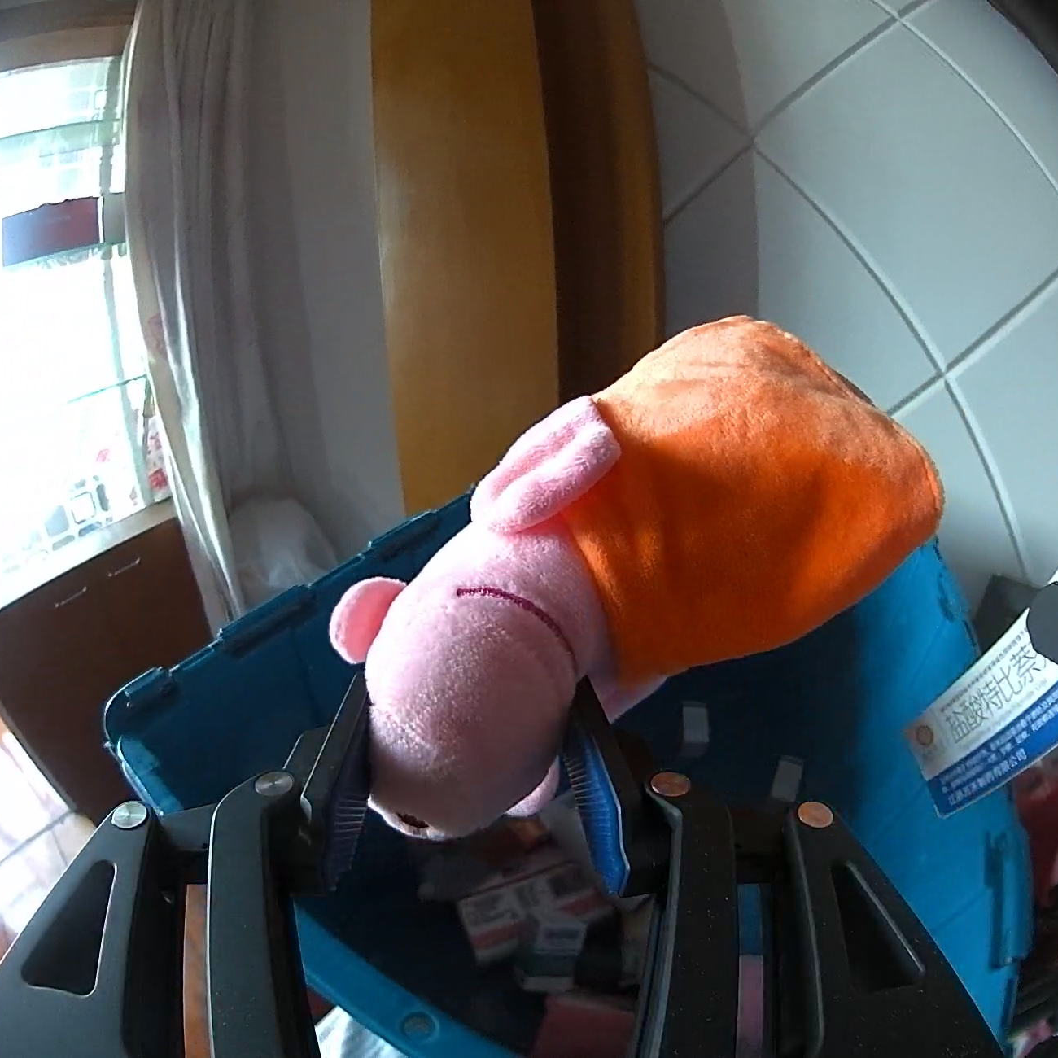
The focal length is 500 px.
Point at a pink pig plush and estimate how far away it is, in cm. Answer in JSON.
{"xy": [697, 512], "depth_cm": 10.8}
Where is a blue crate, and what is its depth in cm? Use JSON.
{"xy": [829, 699], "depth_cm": 45.0}
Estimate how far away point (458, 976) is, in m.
0.303
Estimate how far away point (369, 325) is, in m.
1.009
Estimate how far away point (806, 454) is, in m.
0.098
